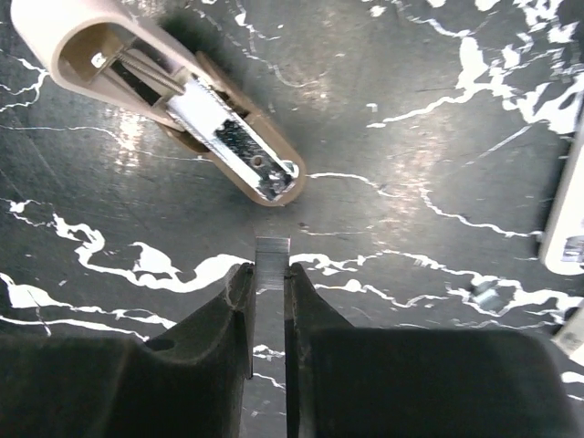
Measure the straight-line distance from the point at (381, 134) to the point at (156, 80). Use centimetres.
It's about 9.4 centimetres.
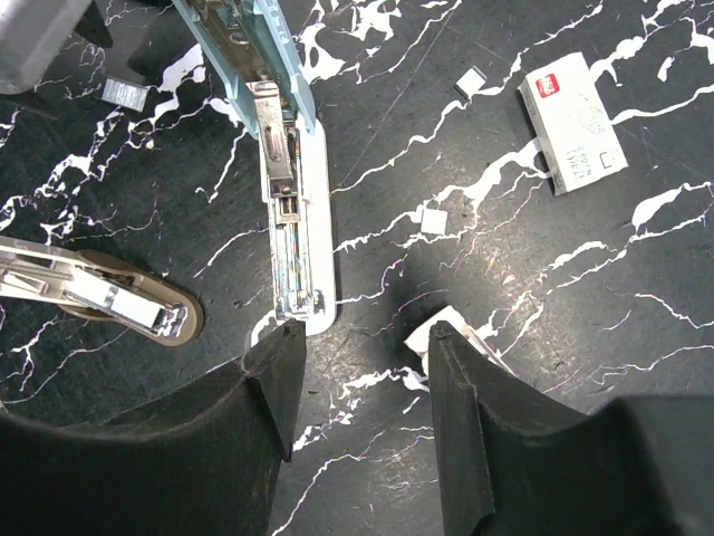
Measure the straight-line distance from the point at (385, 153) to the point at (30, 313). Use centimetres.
It's about 20.6 centimetres.
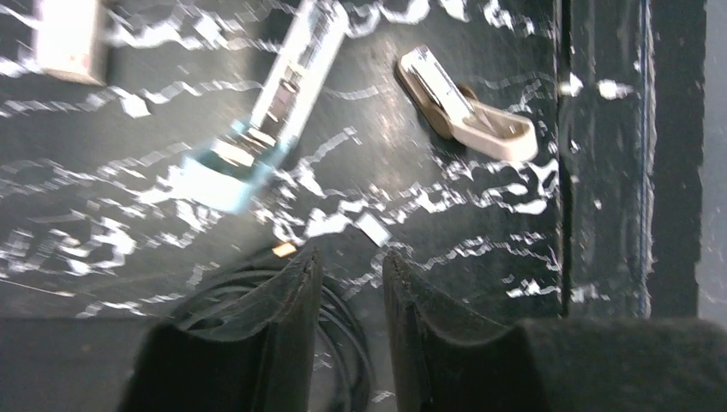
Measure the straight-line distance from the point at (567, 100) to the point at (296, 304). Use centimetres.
It's about 28.6 centimetres.
